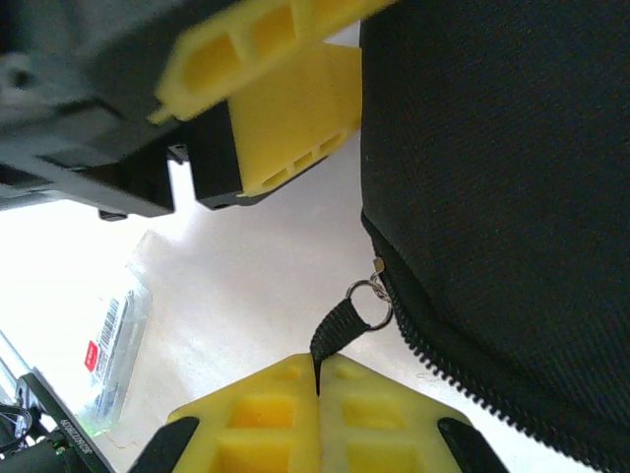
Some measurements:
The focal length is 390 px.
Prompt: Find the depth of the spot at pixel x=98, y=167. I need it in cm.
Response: 8 cm

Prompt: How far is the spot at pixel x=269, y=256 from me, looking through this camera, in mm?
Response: 208 mm

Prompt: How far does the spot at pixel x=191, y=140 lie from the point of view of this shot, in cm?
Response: 13 cm

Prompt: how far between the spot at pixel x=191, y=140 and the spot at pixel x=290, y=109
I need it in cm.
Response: 3 cm

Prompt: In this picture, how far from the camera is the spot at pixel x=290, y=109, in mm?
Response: 127 mm

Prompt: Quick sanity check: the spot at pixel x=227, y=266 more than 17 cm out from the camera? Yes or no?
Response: Yes

